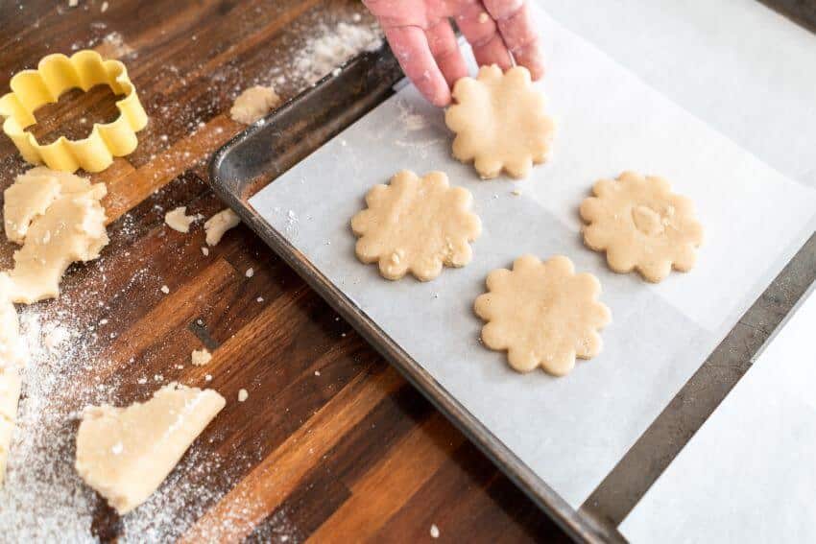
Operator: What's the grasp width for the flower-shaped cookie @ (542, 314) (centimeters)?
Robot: Approximately 7.4 cm
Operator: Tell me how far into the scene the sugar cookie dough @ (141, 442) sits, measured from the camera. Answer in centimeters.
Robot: Approximately 57.3 cm
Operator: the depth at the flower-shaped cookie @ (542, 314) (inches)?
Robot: Approximately 24.1 in
